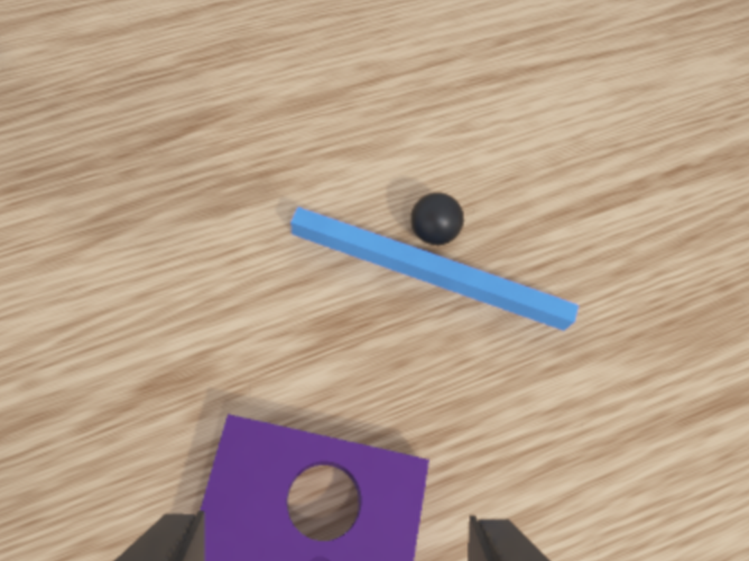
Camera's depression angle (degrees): 68°
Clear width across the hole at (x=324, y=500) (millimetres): 49 mm
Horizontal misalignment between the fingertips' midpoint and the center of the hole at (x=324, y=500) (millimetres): 25 mm
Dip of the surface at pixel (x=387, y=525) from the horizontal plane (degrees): 0°
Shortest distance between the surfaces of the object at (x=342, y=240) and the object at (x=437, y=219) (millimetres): 10 mm
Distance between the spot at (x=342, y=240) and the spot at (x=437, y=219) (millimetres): 75 mm
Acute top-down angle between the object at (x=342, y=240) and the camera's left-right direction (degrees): 19°
